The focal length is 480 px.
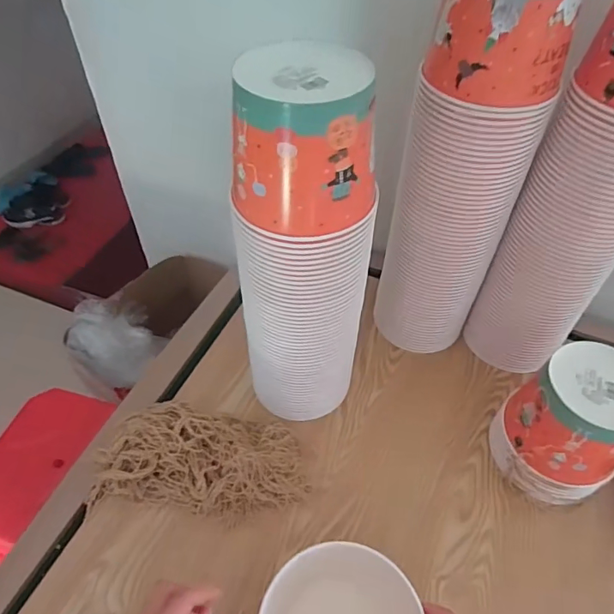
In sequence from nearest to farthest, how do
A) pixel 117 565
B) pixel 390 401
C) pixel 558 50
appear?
1. pixel 558 50
2. pixel 117 565
3. pixel 390 401

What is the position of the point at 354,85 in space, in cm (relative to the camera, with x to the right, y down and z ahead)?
(4.2, -19.7, 42.5)

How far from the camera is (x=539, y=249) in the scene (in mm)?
715

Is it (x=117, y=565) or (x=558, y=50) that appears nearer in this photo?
(x=558, y=50)

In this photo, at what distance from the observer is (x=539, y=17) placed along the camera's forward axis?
45.9 cm

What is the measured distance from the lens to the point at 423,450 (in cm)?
73.9

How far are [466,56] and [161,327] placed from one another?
1053mm

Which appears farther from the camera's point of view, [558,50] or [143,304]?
[143,304]

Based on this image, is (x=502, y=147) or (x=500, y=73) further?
(x=502, y=147)

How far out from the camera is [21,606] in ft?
1.998

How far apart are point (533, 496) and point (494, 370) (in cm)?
22.1

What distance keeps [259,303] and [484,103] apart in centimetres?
34.7

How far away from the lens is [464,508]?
686mm

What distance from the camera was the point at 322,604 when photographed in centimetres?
56.0

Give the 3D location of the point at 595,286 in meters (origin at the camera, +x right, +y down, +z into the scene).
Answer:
(0.434, -0.030, 0.719)

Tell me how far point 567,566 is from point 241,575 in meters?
0.442

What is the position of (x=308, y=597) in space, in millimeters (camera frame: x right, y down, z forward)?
(2, 341, 561)

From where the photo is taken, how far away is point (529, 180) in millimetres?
653

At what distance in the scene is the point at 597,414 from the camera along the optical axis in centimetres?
57.1

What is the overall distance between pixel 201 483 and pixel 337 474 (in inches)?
7.95

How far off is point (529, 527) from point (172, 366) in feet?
2.021

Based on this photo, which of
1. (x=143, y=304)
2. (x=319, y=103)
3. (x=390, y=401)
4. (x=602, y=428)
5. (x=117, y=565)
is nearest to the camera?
(x=319, y=103)

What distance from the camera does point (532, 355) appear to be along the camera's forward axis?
832mm
